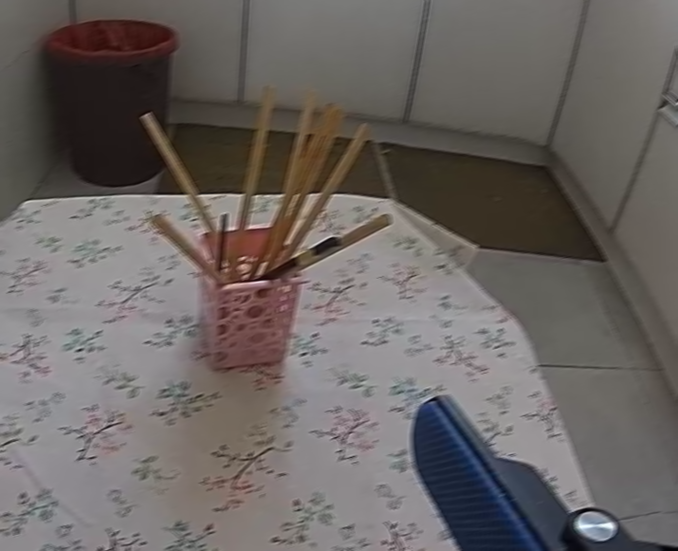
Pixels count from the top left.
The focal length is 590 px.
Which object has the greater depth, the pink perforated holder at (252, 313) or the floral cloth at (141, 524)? The pink perforated holder
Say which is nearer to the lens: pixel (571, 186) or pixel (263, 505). Pixel (263, 505)
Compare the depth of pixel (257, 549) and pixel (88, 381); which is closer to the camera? Pixel (257, 549)
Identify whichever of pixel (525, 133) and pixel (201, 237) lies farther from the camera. Pixel (525, 133)
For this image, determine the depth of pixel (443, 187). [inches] Approx. 53.8 inches
